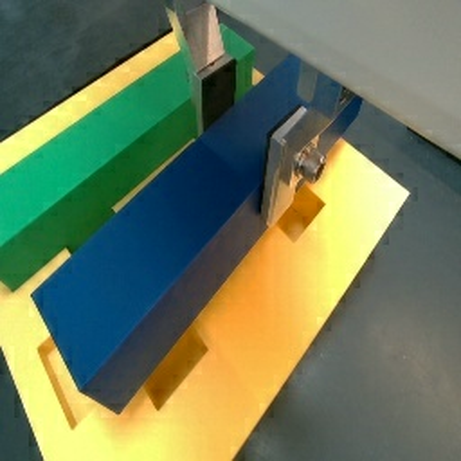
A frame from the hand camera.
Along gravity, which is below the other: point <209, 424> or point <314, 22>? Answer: point <209, 424>
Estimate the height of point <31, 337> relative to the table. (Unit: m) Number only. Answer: 0.047
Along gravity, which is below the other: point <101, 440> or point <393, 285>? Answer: point <393, 285>
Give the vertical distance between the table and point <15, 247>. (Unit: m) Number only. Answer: 0.068
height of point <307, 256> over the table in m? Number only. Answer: 0.051
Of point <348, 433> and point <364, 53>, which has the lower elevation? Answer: point <348, 433>
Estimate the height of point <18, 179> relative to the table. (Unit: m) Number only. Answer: 0.074
